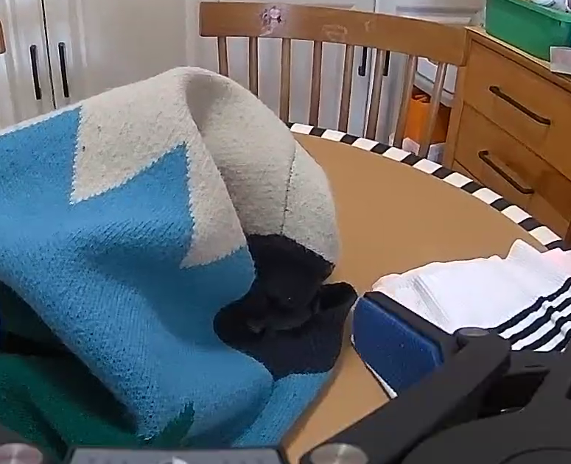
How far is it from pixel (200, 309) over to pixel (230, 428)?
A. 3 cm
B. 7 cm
B.
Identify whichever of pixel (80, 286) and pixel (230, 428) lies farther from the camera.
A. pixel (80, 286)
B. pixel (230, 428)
B.
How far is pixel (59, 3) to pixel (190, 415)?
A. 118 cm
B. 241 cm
A.
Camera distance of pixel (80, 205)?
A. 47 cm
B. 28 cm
B.
